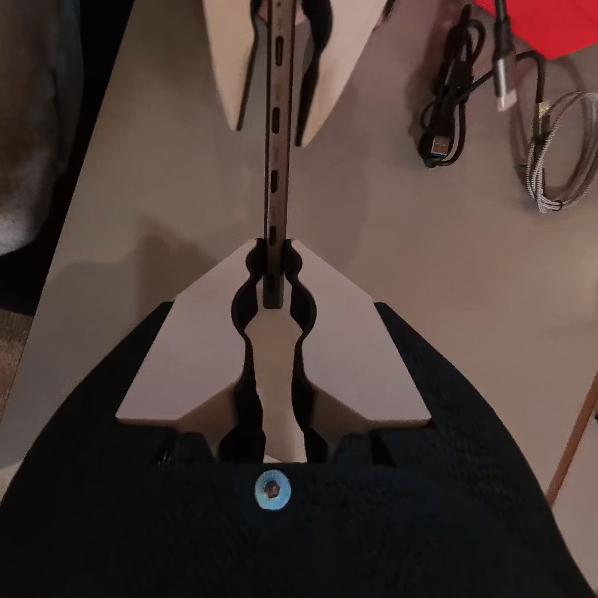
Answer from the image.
is the camera less than 63 centimetres away from the white table located at [389, 260]

Yes.

Measure the silver plug located at [505, 71] to the surface at [359, 77], straight line.

10.8 centimetres.

The silver plug located at [505, 71] vs the hub located at [278, 178], which is nearer the lens?

The hub.

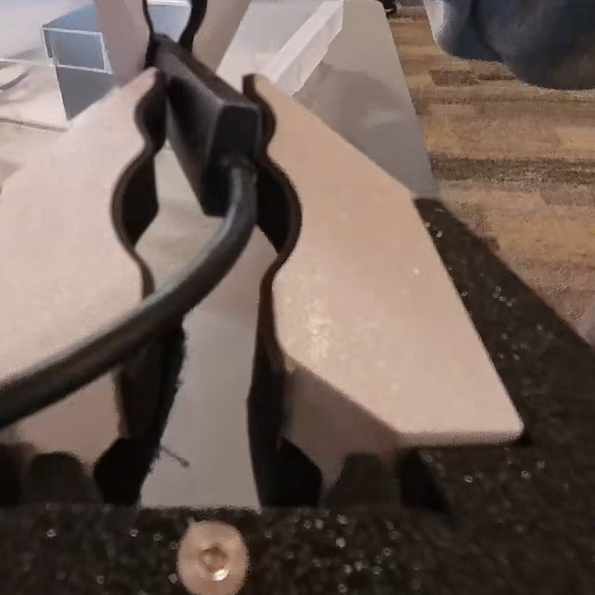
is the camera less than 3.9 centimetres away from the surface at [312, 244]

No.

Measure the surface at [594, 496] to the hub located at [210, 120], straight line.

7.8 centimetres.

The surface at [468, 406] vs the hub located at [210, 120], which is nearer the lens?

The surface at [468, 406].

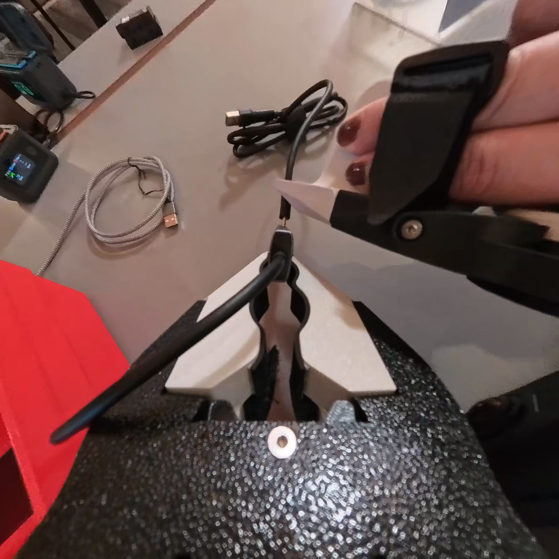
is the camera less than 15 centimetres away from the hub located at [282, 242]

Yes.

Measure the surface at [187, 203] to the surface at [277, 91], straight line.

17.2 centimetres.

The surface at [219, 328] vs the worktop located at [196, 75], which is nearer the lens?

The surface at [219, 328].

